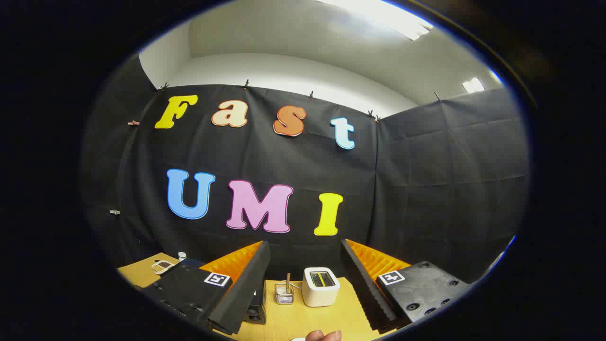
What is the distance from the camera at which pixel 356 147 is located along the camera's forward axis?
1.10m

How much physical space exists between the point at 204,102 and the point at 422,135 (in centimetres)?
157.0

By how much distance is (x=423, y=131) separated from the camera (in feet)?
2.72

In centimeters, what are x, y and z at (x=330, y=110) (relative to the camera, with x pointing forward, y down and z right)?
(110.5, -59.8, 18.5)

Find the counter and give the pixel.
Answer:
[303, 317]

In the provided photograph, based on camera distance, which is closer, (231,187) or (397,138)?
(231,187)

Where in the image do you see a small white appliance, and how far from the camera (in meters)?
(320, 286), 0.448 meters

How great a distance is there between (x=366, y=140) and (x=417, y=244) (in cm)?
94.5

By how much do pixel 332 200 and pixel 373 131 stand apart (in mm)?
794

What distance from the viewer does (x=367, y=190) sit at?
1051 mm

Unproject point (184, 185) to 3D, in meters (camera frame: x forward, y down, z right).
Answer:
(0.708, 0.062, -0.726)

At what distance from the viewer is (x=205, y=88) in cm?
82.0

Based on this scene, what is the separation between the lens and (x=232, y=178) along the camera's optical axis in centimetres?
80.6

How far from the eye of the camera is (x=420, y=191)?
759mm

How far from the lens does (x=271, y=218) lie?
32.48 inches

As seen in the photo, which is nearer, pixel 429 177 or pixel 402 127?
pixel 429 177

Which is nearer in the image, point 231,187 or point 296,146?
point 231,187

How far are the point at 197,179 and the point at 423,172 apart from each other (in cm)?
136.9

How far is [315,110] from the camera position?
3.468ft

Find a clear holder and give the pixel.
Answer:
[284, 293]
